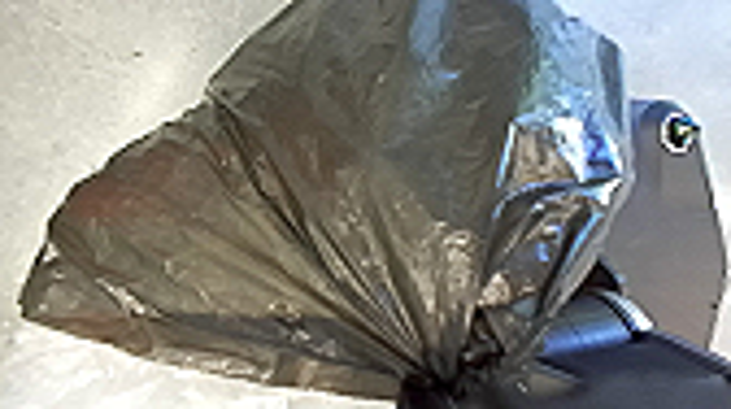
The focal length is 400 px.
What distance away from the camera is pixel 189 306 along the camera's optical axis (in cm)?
14.8

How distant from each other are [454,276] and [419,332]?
0.022 metres

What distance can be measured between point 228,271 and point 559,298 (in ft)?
0.392

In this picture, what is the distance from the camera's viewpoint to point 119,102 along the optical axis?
648 mm

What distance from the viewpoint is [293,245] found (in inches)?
5.69

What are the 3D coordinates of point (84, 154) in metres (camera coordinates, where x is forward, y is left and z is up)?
(0.623, 0.443, 0.080)

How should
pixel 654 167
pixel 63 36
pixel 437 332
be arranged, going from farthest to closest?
pixel 63 36, pixel 654 167, pixel 437 332

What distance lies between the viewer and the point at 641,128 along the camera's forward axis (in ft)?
1.656

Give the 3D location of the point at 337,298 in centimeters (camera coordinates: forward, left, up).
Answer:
(13.7, 1.0, -3.2)

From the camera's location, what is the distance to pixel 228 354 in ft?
0.476

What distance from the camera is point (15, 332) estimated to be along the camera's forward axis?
0.619m

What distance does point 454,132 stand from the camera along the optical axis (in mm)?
143

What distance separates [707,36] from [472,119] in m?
1.170

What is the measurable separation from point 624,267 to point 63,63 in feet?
2.900

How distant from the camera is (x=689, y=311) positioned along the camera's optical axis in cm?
50.4

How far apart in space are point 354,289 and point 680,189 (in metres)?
0.559

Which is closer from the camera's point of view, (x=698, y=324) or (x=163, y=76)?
(x=698, y=324)

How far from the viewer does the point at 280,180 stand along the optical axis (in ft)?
0.500

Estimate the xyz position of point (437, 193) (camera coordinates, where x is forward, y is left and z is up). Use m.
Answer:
(0.132, -0.024, 0.004)

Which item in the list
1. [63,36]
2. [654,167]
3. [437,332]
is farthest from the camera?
[63,36]

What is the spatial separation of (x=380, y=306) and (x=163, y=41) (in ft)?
2.341

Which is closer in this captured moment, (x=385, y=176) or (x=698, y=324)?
(x=385, y=176)
